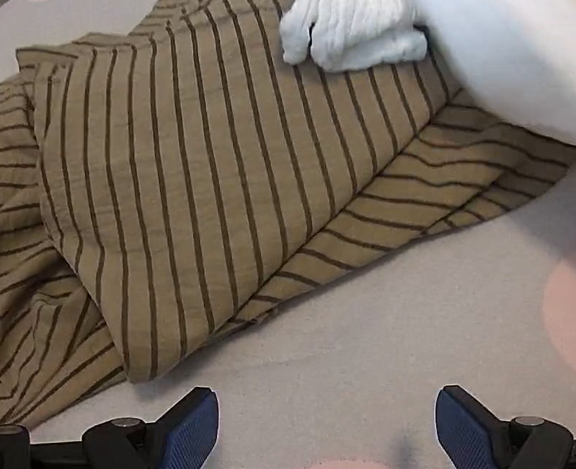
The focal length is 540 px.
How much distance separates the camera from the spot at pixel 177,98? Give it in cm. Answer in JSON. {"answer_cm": 25.6}
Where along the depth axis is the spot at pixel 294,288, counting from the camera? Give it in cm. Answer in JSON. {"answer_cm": 23.3}
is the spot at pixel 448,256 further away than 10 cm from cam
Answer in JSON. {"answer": true}
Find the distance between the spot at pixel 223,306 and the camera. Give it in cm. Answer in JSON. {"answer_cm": 22.5}
